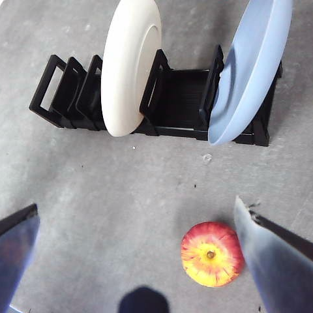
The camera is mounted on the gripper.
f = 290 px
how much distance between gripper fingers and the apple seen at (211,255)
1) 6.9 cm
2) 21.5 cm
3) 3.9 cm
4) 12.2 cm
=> 2) 21.5 cm
